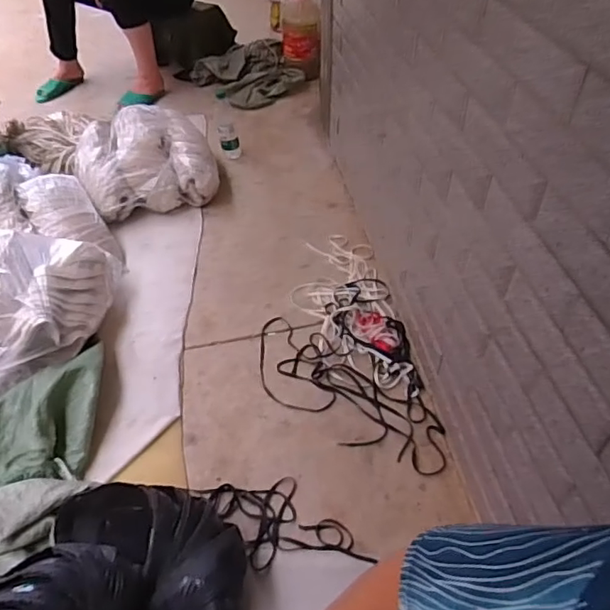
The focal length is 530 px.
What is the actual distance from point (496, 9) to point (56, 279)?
1.01 metres

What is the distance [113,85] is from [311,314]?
1883mm

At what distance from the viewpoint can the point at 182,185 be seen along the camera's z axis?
161.7cm

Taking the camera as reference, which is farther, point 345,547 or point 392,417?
point 392,417

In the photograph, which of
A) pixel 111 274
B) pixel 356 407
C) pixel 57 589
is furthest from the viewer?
pixel 111 274

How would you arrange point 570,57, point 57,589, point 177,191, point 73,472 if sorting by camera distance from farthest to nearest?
point 177,191, point 73,472, point 57,589, point 570,57

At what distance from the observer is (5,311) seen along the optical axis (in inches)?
45.67

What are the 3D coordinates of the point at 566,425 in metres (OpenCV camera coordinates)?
(0.318, 0.146, 0.639)

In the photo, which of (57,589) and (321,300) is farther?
(321,300)

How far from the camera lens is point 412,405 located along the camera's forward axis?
1.16 meters

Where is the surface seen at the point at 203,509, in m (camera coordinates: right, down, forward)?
(-0.165, 0.334, 0.873)

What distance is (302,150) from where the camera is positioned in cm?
193.3

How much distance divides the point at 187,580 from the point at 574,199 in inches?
28.46

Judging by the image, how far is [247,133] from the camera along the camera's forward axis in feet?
6.45

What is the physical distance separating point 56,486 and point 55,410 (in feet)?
0.62

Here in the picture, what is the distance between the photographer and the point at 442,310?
3.370 ft

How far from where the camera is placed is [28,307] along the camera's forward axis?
1138 mm

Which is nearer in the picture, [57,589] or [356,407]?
[57,589]

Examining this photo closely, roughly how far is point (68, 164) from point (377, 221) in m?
1.04

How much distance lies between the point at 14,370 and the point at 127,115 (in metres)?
0.94

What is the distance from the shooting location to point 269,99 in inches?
86.73

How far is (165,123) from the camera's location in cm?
171.7

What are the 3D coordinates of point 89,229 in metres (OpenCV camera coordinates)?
(-0.584, -0.204, 1.459)
